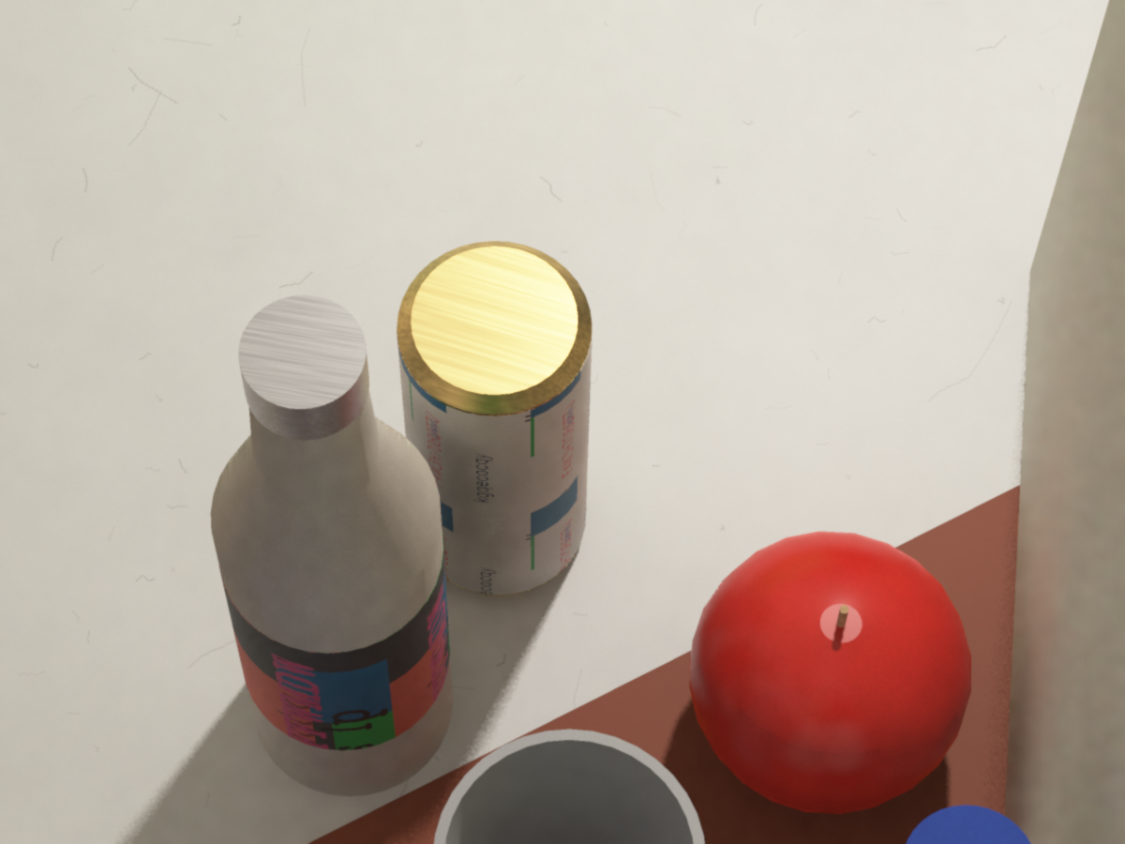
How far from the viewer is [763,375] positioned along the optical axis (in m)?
1.009

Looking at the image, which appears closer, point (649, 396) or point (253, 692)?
point (253, 692)

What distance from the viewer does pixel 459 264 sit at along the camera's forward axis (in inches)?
34.39

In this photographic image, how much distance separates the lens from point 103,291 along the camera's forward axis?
102.1 centimetres

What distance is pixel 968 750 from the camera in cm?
95.5

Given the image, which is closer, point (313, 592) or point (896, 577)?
point (313, 592)

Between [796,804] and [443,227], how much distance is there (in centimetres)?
23.4

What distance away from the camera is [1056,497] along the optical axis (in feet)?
2.936

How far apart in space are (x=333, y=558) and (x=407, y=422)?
102mm

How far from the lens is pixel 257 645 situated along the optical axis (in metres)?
0.859

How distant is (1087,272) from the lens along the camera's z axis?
87.2cm

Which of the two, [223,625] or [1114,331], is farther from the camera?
[223,625]

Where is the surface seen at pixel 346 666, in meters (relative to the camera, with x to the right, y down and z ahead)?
(-0.057, 0.065, 0.854)

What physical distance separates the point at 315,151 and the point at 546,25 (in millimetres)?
89

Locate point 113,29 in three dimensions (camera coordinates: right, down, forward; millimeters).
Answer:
(-149, -130, 1063)

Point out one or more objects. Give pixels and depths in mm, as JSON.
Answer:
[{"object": "bottle", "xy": [332, 561], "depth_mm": 809}]

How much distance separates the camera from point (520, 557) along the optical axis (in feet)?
3.109

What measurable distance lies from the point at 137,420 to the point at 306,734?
144mm
